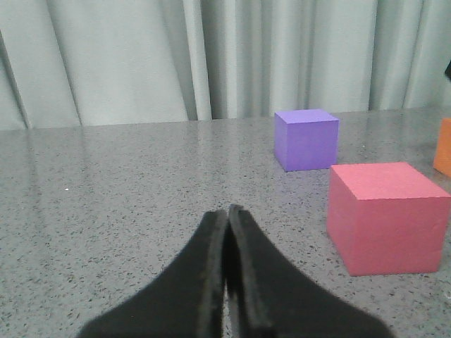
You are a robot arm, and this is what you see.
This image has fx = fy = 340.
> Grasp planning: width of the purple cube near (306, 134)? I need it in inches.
Approximately 3.1 in.
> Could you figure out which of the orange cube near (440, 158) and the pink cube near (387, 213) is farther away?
The orange cube.
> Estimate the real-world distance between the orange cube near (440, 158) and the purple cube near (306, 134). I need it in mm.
Approximately 152 mm.
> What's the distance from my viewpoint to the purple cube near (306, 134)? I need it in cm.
Approximately 39.7 cm.
